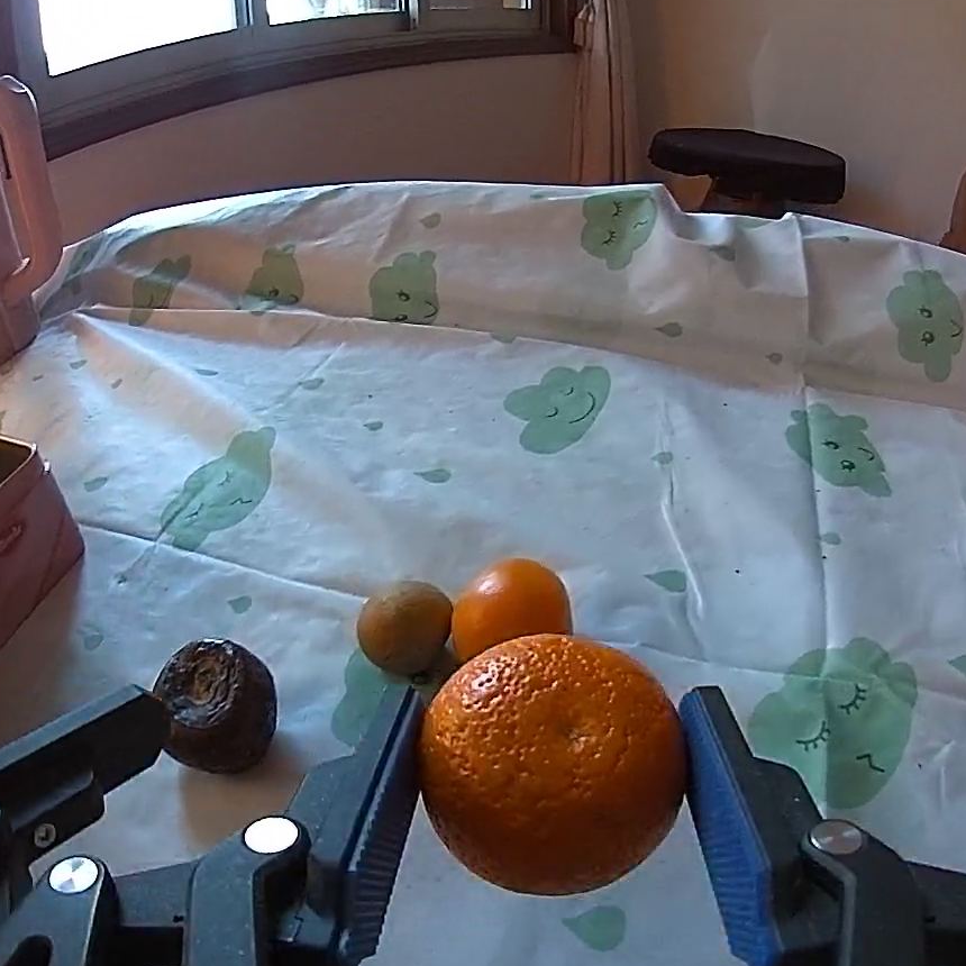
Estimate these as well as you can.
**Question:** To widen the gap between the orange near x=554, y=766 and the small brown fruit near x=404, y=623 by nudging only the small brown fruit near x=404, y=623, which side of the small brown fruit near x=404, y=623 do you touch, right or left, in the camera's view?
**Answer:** right

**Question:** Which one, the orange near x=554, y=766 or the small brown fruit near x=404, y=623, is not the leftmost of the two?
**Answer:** the orange

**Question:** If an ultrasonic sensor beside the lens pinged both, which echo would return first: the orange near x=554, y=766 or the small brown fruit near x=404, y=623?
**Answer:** the orange

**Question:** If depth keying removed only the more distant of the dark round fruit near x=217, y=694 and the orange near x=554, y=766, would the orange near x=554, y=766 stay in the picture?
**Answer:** yes

